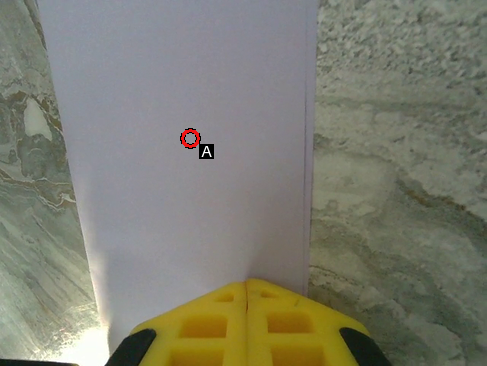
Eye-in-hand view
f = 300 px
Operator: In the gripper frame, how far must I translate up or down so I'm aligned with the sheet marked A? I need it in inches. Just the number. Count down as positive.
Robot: -1.8
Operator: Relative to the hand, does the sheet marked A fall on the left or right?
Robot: left
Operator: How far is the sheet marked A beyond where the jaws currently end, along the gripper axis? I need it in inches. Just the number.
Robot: 0.8
